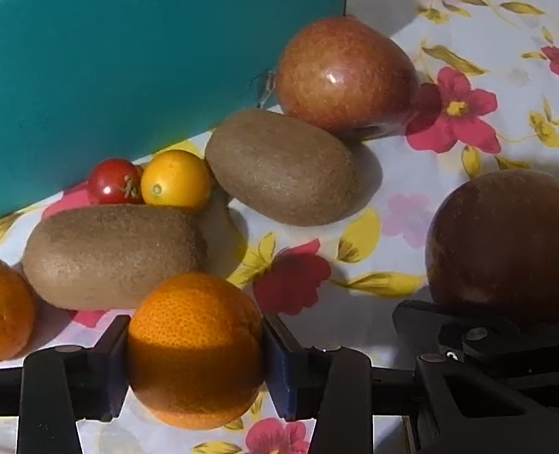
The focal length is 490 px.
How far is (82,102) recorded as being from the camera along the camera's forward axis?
0.636 feet

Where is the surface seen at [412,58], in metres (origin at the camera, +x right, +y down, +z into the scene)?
(0.091, -0.108, 0.302)

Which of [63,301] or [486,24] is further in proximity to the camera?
[486,24]

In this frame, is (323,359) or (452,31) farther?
(452,31)

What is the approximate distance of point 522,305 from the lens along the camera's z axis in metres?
0.14

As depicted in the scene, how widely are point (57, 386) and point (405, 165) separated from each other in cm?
20.5

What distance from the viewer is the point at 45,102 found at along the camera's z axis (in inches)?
7.19

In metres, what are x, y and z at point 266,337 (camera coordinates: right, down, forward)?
(-0.003, 0.029, 0.127)

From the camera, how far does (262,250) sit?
8.28 inches

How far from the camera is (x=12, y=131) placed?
7.18 inches

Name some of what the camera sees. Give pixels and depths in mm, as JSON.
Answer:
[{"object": "open teal box", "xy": [36, 91], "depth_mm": 176}, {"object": "orange mandarin", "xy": [194, 346], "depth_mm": 115}, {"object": "small yellow fruit", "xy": [177, 179], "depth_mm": 201}, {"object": "red apple", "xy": [343, 74], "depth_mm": 205}, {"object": "red cherry tomato", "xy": [116, 180], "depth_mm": 203}]

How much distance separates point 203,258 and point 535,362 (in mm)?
122

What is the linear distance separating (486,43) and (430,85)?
8.7 centimetres

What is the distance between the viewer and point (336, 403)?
83 mm

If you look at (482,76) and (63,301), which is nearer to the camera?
(63,301)

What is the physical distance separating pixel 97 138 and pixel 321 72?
0.349 ft

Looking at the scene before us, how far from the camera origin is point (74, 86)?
7.32 inches

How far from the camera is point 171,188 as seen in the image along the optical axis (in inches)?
7.88
